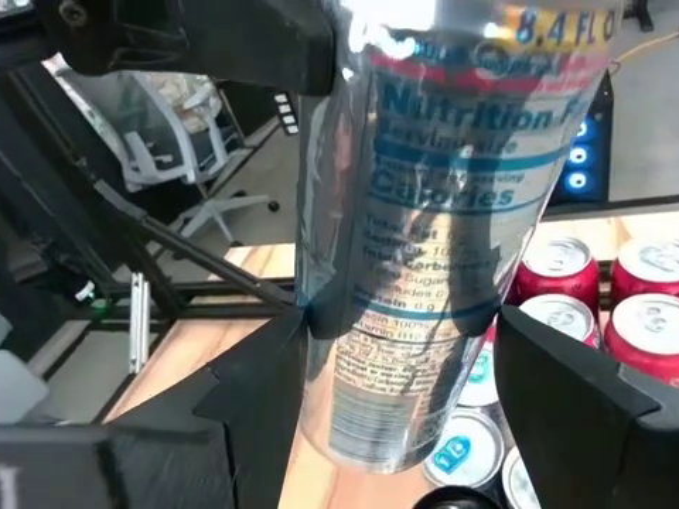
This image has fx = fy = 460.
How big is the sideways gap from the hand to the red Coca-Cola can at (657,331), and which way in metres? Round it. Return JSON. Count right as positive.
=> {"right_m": 0.19}
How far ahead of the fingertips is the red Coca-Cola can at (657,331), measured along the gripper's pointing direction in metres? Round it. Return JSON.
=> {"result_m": 0.18}
